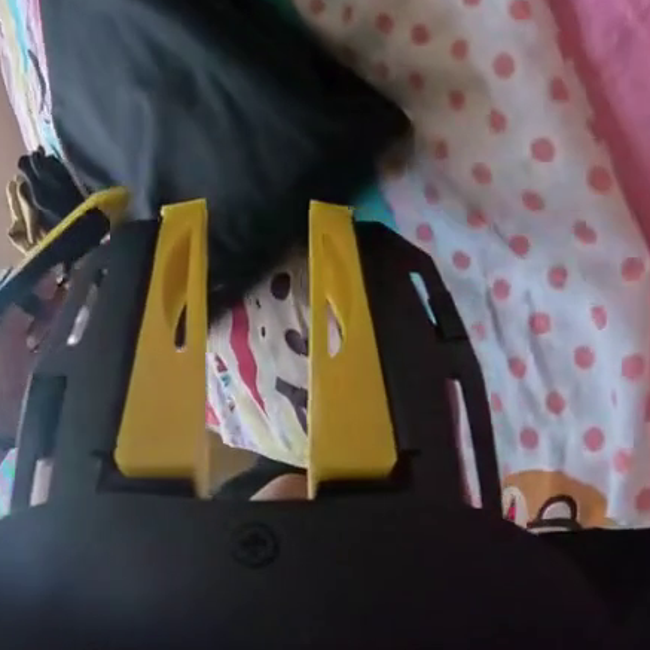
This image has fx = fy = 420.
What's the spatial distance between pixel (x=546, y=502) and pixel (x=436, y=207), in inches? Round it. The distance is about 6 in.
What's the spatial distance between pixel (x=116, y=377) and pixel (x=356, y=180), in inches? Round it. The distance is about 7 in.
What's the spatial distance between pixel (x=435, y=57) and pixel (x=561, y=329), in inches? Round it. The distance is about 5 in.
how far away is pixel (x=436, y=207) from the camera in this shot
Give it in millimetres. 190 mm from the camera.
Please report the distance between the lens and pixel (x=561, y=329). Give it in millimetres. The camera is 168 mm from pixel (x=561, y=329).
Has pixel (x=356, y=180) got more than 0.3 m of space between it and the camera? no
